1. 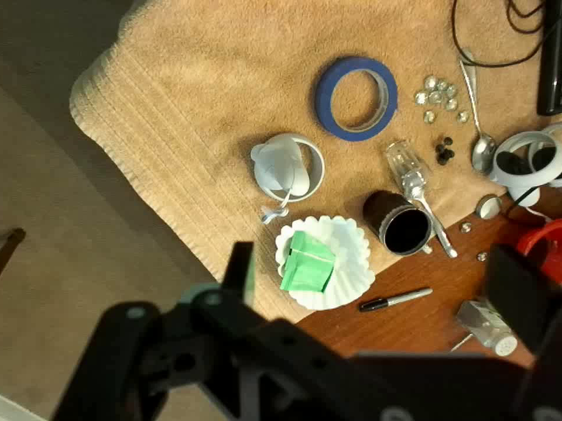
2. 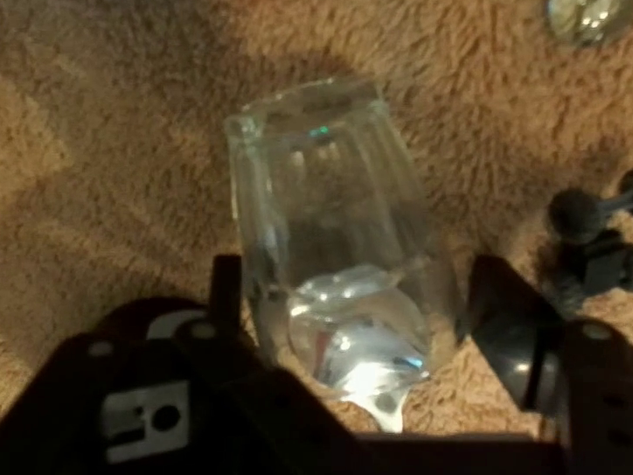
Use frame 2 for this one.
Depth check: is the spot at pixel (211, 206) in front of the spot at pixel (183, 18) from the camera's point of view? no
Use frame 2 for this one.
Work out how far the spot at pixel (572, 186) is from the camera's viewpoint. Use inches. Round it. 7
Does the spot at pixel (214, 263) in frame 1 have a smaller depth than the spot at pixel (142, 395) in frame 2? no
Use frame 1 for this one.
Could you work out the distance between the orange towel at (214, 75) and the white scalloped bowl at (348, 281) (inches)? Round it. 14
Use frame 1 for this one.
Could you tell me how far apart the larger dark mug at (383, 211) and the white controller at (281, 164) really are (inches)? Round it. 7
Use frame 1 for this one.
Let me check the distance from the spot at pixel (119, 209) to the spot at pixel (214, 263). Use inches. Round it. 33
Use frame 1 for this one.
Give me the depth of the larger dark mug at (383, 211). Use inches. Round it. 23
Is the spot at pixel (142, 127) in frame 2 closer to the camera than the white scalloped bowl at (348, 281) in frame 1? yes
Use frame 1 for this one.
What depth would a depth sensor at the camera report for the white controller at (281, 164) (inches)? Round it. 20
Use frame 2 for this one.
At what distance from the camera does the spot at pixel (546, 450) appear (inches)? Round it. 4
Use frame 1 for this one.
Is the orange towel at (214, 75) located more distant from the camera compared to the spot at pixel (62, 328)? no
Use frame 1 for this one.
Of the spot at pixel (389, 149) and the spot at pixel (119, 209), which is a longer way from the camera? spot at pixel (119, 209)
